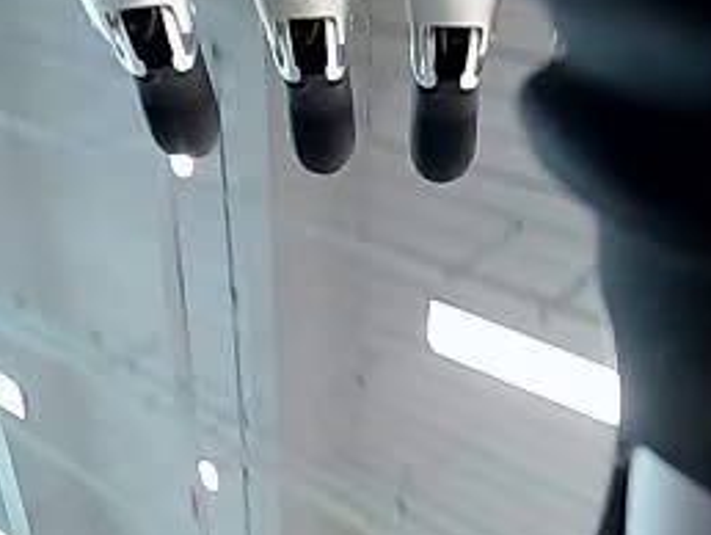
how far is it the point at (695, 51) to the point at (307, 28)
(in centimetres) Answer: 11.4 cm.
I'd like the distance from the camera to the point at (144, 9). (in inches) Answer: 4.9 in.
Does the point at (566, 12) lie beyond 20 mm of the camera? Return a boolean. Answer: True
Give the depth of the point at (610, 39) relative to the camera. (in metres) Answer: 0.049 m.
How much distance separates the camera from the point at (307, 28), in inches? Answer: 6.0 in.
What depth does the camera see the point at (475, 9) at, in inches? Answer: 5.3 in.
